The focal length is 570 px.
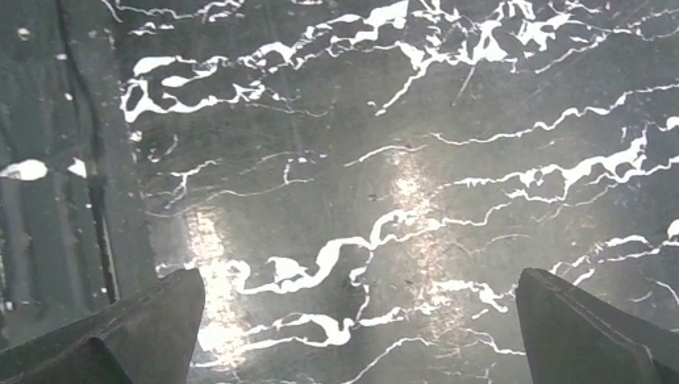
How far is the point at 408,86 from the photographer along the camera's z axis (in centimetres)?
37.4

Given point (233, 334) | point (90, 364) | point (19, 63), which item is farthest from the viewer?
point (19, 63)

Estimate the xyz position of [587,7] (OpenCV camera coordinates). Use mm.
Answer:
(169, -125, 381)

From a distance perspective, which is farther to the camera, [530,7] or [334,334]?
[530,7]

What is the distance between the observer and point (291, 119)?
1.219 feet

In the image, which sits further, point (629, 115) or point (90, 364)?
point (629, 115)

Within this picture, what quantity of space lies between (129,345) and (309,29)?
12.06 inches

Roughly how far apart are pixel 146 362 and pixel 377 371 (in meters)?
0.261

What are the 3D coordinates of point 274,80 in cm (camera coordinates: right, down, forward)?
(-4.2, -7.2, 37.5)

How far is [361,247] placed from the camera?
1.188 feet

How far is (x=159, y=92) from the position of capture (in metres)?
0.374

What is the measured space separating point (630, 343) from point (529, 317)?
0.161 feet

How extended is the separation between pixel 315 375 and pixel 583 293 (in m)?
0.263

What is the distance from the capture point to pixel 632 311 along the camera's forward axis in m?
0.358

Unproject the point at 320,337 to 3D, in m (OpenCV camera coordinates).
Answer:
(-0.012, 0.091, 0.355)

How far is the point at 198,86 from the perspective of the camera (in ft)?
1.228

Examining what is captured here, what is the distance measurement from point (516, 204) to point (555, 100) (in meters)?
0.075

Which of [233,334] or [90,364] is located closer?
[90,364]

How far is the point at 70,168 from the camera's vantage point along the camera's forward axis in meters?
0.371

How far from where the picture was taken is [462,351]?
1.162ft

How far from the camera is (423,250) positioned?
1.187 feet

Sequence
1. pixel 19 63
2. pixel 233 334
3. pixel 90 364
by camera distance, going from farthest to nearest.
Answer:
1. pixel 19 63
2. pixel 233 334
3. pixel 90 364

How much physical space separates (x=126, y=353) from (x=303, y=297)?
10.18 inches
